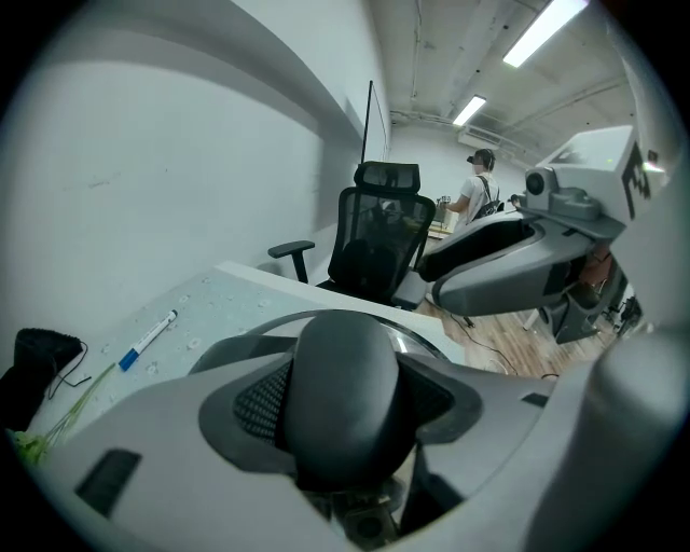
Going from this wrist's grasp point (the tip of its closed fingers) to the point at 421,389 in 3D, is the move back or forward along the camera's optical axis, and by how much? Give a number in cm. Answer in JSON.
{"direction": "back", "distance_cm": 4.6}

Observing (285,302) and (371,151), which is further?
(371,151)

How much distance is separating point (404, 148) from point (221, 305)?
494.8 centimetres

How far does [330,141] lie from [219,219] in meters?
1.030

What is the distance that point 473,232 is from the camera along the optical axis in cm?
10.8

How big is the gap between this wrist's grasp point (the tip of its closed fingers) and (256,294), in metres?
0.287

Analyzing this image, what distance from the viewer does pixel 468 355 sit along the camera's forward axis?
1040 millimetres

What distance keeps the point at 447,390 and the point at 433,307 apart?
1.780 metres

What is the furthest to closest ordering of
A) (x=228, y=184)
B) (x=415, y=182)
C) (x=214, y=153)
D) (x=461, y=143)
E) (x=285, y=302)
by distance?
1. (x=461, y=143)
2. (x=415, y=182)
3. (x=228, y=184)
4. (x=214, y=153)
5. (x=285, y=302)

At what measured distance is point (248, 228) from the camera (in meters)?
0.590

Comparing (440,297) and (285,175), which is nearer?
(440,297)

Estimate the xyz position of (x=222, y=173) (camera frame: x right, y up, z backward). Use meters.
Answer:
(-0.394, 0.329, -0.405)

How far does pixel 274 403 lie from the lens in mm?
64

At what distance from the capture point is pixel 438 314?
1.477m

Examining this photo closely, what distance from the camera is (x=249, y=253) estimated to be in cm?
62.9

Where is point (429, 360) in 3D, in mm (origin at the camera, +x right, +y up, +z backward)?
(44, -45, -73)

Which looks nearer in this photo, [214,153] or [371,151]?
[214,153]

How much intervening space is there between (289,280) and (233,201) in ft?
1.284

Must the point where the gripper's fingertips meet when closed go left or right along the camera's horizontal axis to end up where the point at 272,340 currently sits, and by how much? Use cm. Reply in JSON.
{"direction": "left", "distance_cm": 6.1}

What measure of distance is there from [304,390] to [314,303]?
259 millimetres

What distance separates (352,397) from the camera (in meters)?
0.063

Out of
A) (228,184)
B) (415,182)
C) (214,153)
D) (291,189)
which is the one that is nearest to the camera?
(214,153)

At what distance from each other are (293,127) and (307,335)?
0.972 meters

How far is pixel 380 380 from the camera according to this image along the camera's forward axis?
7.1 centimetres

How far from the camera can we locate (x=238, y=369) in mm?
59

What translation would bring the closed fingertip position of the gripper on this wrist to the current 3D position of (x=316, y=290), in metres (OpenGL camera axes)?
(-0.071, 0.016, -0.253)

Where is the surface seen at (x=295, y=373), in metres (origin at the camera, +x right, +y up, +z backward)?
(-0.024, -0.050, -0.073)
